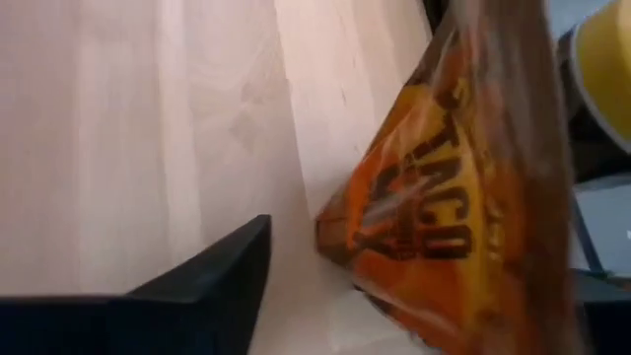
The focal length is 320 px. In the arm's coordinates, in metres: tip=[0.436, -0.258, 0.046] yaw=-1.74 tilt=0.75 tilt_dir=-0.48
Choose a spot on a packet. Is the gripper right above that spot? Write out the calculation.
Packet: at (424, 217)
Going straight down, the gripper lands at: (344, 230)
Gap right in the picture ≈ 0.006 m
Gap up in the picture ≈ -0.003 m
Picture right, in the arm's axes = (cos(yaw), sin(yaw)) = (cos(-1.74), sin(-1.74)) = (-0.168, -0.986)
Picture up, in the arm's axes = (-sin(yaw), cos(yaw)) = (0.986, -0.168)
Move = gap right × picture right + gap up × picture up = 0.006 × (-0.168, -0.986) + (-0.003) × (0.986, -0.168) = (-0.004, -0.005) m
Target = tip + move = (0.436, -0.258) + (-0.004, -0.005) = (0.432, -0.263) m
Length of the move = √((-0.004)² + (-0.005)²) = 0.006 m
Lined up (within 0.02 m)? 0.006 < 0.02, so yes
